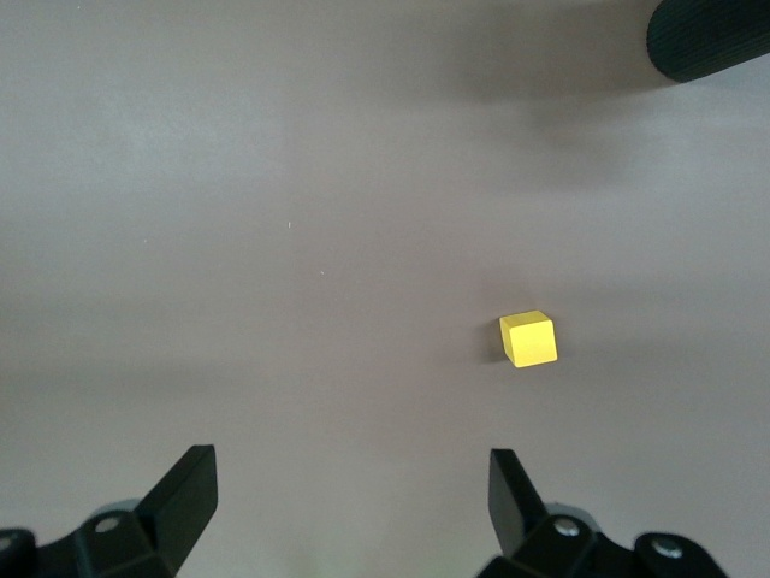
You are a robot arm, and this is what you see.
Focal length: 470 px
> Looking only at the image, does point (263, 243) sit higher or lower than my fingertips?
higher
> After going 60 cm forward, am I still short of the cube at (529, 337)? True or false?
false
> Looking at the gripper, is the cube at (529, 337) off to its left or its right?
right
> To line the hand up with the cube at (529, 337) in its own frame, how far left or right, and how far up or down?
17.5 cm to the right, 3.6 cm down
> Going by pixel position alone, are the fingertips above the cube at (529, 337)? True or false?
false
